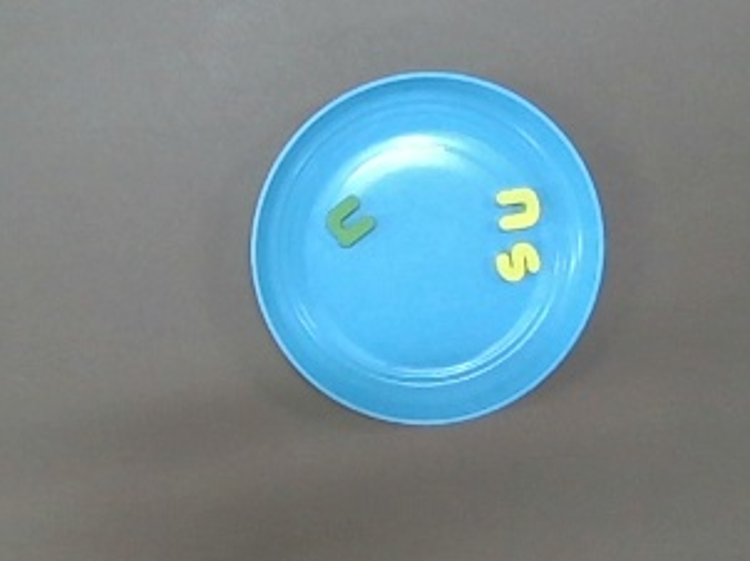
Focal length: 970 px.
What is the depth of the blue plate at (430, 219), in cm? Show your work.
Real span ≈ 19.6 cm
Edges: (427, 73), (427, 423)
Apparent span = 423 − 73 = 350 px
Distance = focal length × real span ÷ apparent span = 970 × 19.6 ÷ 350 = 54.3 cm
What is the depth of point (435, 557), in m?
0.585
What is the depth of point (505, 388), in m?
0.551
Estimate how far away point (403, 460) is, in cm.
57.7
